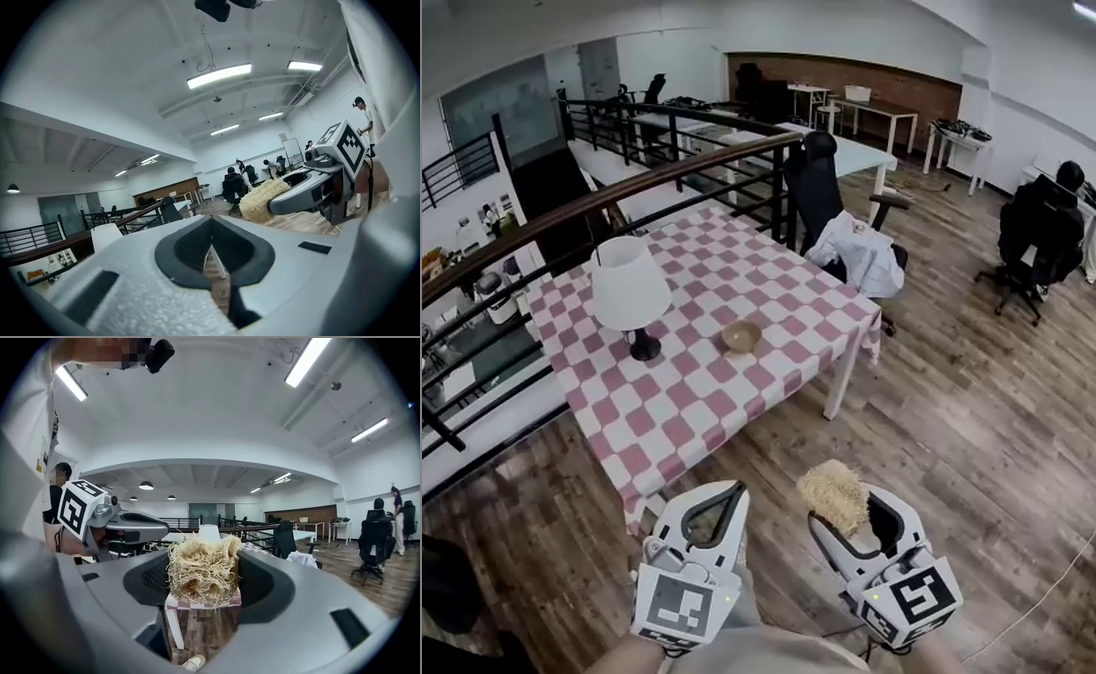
(1) Can you tell how far the surface at (123, 527) is from the camera? Measure in metres.
Solution: 0.12
(2) Figure out whether the surface at (130, 429) or the surface at (146, 526) is nearer the camera.
Solution: surface at (146, 526)
(3) Which object, the surface at (205, 514) or the surface at (204, 416), has more distance to the camera?
Solution: surface at (205, 514)
(4) What's the camera depth reading for the surface at (229, 414)? Measure in metres.
Solution: 1.77
(5) Tell me the distance from the viewpoint to the surface at (149, 441). Measure in metres.
Solution: 1.58
